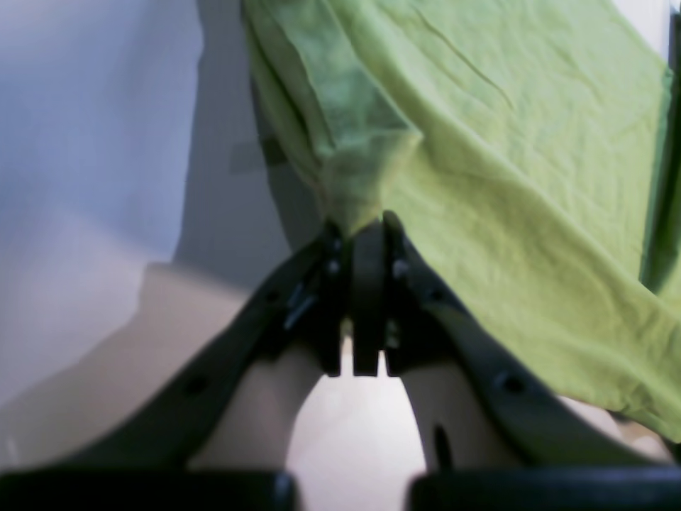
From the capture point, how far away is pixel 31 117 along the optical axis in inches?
5.98

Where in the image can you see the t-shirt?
(536, 177)

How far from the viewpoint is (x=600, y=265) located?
24.0cm

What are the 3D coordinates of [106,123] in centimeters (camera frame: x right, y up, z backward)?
(-9.6, 5.4, -16.2)

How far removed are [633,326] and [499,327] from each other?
0.124m

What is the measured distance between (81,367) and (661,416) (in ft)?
1.195

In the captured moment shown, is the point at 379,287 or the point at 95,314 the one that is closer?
the point at 379,287

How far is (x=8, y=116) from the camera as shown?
0.149 meters

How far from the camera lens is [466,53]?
0.235m

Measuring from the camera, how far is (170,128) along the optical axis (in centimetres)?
17.2

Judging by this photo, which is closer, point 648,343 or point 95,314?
point 95,314

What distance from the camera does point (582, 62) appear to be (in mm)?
289

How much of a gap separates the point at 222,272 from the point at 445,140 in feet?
0.426

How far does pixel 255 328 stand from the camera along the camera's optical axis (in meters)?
0.076

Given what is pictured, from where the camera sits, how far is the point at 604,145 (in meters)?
0.296

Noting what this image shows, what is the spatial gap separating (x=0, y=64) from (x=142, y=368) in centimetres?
12.8

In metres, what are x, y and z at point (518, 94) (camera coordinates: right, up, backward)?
(0.119, 0.108, -0.252)

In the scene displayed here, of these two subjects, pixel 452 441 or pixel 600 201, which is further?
pixel 600 201
